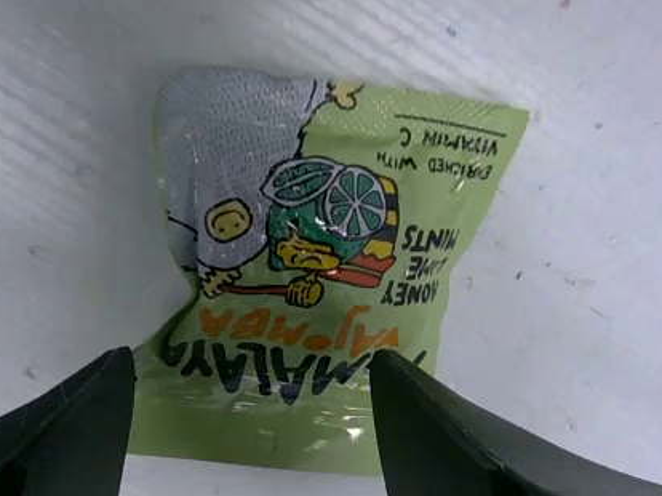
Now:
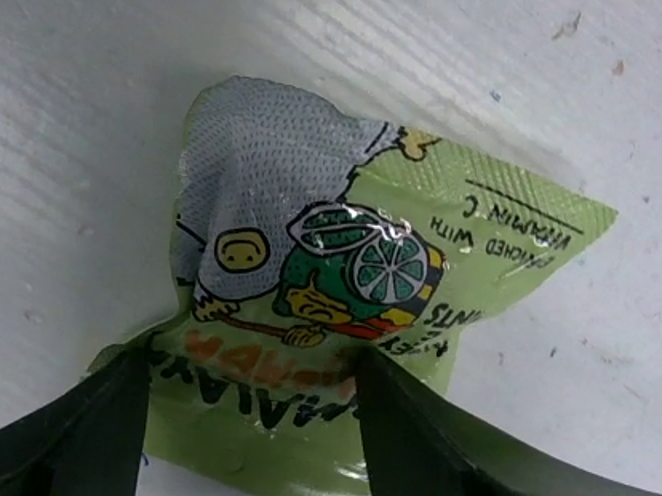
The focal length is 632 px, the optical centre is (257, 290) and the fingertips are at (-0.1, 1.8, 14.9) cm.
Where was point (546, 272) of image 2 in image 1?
[492, 185]
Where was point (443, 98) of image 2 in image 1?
[404, 35]
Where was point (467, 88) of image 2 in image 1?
[425, 25]
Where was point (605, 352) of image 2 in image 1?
[568, 274]
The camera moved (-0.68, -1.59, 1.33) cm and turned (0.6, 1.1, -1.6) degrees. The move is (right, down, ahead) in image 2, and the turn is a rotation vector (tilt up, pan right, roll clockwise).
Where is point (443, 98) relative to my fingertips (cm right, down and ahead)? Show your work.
In image 1: (404, 35)
Lens distortion: small
With the camera's turn undone = (404, 35) rotated by (-0.6, -1.1, 1.6) degrees = (398, 48)
Parallax in y = 48 - 98 = -50 px
Pixels from centre = 48 - 290 = -242 px
Depth = (focal length * move down - pixels from centre * move ahead) / parallax = (632 * (-1.59) - (-242) * 1.33) / (-50) = (-1004.88 - (-321.86)) / (-50) = -683.02 / (-50) = 13.7 cm
Right of the camera = (x - centre x) * depth / focal length = (443 - 257) * 13.7 / 632 = 4.0 cm
Down from the camera = (y - centre y) * depth / focal length = (98 - 290) * 13.7 / 632 = -4.2 cm
Offset = (right, down, depth) - fingertips = (4.0, -4.2, 13.7) - (-0.1, 1.8, 14.9) = (4.1, -6.0, -1.2) cm
Is that point where the fingertips would close? no
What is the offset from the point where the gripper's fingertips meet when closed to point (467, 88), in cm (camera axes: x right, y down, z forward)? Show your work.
In image 1: (425, 25)
Lens distortion: small
With the camera's turn undone = (425, 25) rotated by (-0.6, -1.1, 1.6) degrees = (419, 39)
Parallax in y = 39 - 88 = -49 px
Pixels from centre = 39 - 290 = -251 px
Depth = (focal length * move down - pixels from centre * move ahead) / parallax = (632 * (-1.59) - (-251) * 1.33) / (-49) = (-1004.88 - (-333.83)) / (-49) = -671.05 / (-49) = 13.7 cm
Right of the camera = (x - centre x) * depth / focal length = (467 - 257) * 13.7 / 632 = 4.6 cm
Down from the camera = (y - centre y) * depth / focal length = (88 - 290) * 13.7 / 632 = -4.4 cm
Offset = (right, down, depth) - fingertips = (4.6, -4.4, 13.7) - (-0.1, 1.8, 14.9) = (4.7, -6.2, -1.2) cm
Is that point where the fingertips would close? no
